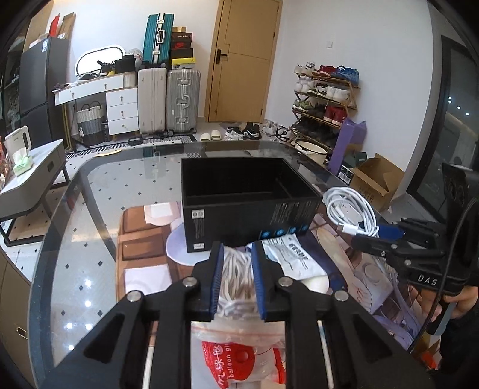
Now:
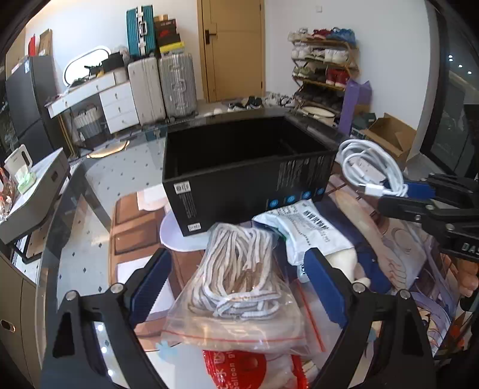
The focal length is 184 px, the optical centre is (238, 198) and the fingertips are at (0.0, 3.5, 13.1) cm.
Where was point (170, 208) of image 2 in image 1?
[177, 227]
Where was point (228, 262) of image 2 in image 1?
[231, 277]
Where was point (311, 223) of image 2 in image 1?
[295, 253]
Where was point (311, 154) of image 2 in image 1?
[301, 199]
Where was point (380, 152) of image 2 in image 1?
[360, 198]
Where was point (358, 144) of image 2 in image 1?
[341, 191]
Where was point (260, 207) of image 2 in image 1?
[254, 236]
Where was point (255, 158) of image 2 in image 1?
[251, 192]
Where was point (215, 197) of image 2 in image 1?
[222, 225]
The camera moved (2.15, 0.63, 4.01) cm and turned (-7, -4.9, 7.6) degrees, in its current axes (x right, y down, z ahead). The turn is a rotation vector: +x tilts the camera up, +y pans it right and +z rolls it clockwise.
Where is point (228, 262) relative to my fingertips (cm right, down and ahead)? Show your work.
Match in image 1: (231, 277)
Lens distortion: small
Without the rotation = (231, 277) rotated by (7, 4.9, -7.6) degrees = (255, 251)
Disparity in x = 255 - 228 = 27 px
Pixels from centre = 255 - 238 = 17 px
Depth = (focal length * move right - pixels from centre * move ahead) / disparity = (184 * 2.15 - 17 * 4.01) / 27 = (395.6 - 68.17) / 27 = 327.43 / 27 = 12.1 cm
Right of the camera ≈ -0.7 cm
Down from the camera ≈ 4.4 cm
Offset = (right, down, depth) - fingertips = (-0.7, 4.4, 12.1) - (0.0, 3.5, 13.1) = (-0.7, 0.9, -1.0) cm
If I closed now, would that point be between the fingertips? yes
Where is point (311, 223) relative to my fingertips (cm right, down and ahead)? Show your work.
Match in image 1: (295, 253)
Lens distortion: small
Without the rotation = (295, 253) rotated by (7, 4.9, -7.6) degrees = (316, 222)
Disparity in x = 316 - 311 = 5 px, too small to triangulate
Estimated depth ≈ 15.8 cm
Right of the camera ≈ 6.7 cm
Down from the camera ≈ 2.2 cm
Offset = (right, down, depth) - fingertips = (6.7, 2.2, 15.8) - (0.0, 3.5, 13.1) = (6.7, -1.3, 2.7) cm
If I closed now, would that point be between the fingertips? no
